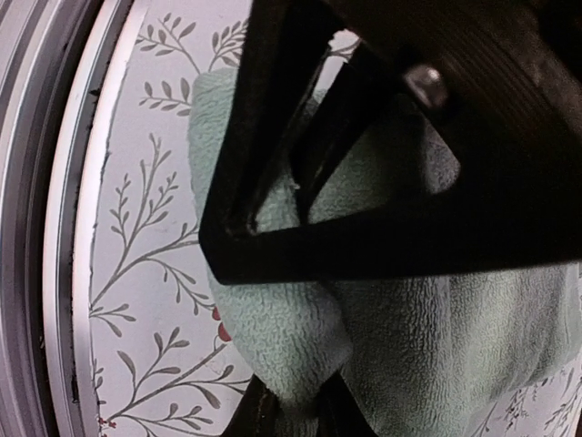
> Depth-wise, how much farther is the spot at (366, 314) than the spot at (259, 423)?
around 4.0 centimetres
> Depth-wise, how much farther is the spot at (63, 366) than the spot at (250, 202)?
around 4.2 centimetres
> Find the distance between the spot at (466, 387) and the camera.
around 10.9 centimetres
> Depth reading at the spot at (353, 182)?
around 10.2 centimetres
